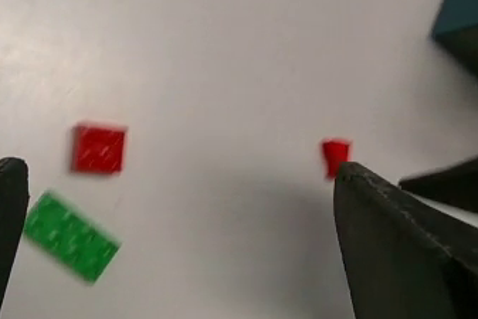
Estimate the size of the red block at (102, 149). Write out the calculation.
Physical span ≈ 3.3 cm
Opposite edges: (73, 147), (123, 152)
Span in pixels = √((123 - 73)² + (152 - 147)²) = 50 px
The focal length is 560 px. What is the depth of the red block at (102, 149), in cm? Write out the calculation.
Depth = focal length · physical span / span in pixels = 560 · 3.3 / 50 = 37.0 cm
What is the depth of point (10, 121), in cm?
36.4
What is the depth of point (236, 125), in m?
0.440
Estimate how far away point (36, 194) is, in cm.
36.8
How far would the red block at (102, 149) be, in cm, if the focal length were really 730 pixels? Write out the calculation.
Depth = focal length · physical span / span in pixels = 730 · 3.3 / 50 = 48.2 cm
